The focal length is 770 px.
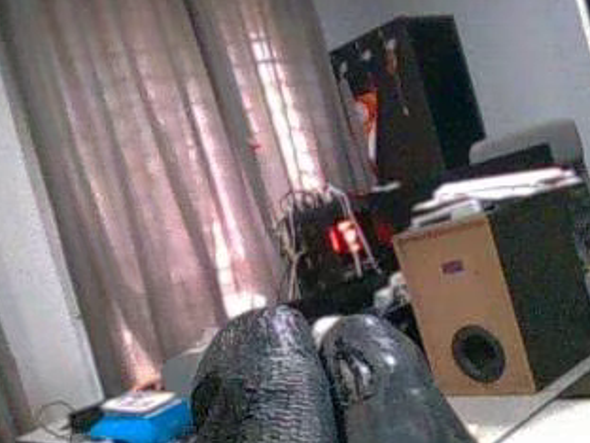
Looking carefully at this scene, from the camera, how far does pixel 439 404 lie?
0.07 metres

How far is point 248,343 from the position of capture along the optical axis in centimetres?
8.0

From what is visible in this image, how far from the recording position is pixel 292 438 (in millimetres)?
66

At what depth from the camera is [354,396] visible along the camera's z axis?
7.6 cm

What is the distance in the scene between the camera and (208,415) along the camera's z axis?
7.4cm

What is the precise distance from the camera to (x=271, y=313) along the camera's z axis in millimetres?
88

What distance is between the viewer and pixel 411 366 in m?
0.08

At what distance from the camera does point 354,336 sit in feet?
0.28
